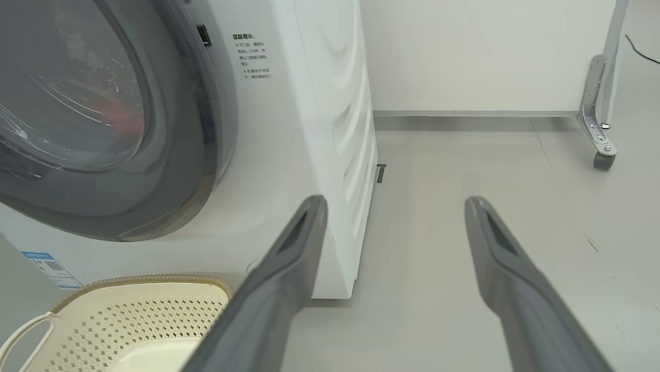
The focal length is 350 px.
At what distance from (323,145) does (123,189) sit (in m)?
0.249

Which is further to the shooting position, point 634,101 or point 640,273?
point 634,101

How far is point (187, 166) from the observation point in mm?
393

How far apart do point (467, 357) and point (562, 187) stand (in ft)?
1.541

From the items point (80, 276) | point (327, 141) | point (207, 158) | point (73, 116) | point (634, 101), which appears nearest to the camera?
point (207, 158)

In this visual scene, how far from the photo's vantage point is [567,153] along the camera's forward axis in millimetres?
821

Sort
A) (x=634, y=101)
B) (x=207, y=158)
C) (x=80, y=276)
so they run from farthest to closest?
(x=634, y=101) > (x=80, y=276) > (x=207, y=158)

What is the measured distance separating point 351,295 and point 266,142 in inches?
12.08

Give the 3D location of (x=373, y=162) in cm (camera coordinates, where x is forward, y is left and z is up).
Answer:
(81.6, -10.2, 5.4)

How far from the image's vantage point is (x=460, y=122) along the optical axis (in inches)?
39.86

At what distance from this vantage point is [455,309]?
562 millimetres

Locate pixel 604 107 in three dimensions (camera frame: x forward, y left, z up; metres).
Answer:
(0.831, -0.728, 0.208)

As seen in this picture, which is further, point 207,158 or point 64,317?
point 64,317

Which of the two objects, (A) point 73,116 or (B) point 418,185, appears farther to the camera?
(B) point 418,185

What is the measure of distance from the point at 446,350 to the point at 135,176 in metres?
0.481

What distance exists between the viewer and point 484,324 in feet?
1.738

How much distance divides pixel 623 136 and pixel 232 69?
100.5 cm

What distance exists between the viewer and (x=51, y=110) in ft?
1.718

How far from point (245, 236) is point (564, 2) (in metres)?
0.807

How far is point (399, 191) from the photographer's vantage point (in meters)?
0.816

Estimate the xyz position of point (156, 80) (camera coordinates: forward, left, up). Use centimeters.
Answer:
(34.6, 15.9, 9.8)

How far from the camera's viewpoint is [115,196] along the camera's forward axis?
471 mm

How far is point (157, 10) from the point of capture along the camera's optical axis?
29.9 centimetres
